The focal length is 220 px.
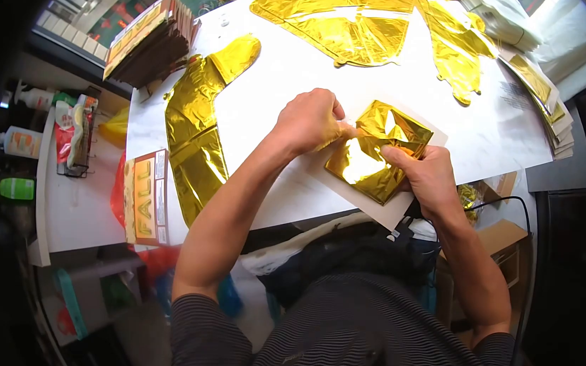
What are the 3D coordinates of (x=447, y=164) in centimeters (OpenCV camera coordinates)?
(19.3, -2.9, 22.6)

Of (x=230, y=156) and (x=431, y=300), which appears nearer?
(x=230, y=156)

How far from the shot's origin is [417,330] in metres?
0.205

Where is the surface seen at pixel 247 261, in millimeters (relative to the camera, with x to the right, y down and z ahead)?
(-115, 192, 507)

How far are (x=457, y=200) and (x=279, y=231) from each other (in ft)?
1.431

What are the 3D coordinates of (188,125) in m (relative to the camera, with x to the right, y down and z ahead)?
(-0.214, -0.119, 0.396)

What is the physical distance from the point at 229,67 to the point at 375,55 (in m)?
0.283

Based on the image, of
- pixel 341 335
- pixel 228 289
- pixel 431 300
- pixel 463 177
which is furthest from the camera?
pixel 228 289

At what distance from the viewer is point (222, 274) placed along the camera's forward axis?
0.257m

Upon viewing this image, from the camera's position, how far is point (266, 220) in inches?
13.41

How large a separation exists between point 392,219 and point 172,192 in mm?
400

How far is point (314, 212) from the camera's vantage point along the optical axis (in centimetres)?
33.0

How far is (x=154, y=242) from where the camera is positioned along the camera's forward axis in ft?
1.251

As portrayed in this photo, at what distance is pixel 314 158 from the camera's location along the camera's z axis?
33.5 cm

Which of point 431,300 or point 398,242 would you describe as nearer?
point 398,242

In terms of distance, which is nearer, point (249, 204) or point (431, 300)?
point (249, 204)

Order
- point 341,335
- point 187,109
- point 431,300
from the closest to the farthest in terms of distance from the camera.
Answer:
1. point 341,335
2. point 187,109
3. point 431,300

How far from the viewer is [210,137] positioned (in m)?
0.376

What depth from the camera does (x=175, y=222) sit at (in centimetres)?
37.3

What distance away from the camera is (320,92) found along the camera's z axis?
0.259 m

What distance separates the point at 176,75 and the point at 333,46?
1.175ft

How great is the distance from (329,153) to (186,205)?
27.7 cm

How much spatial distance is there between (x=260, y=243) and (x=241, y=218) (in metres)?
0.352
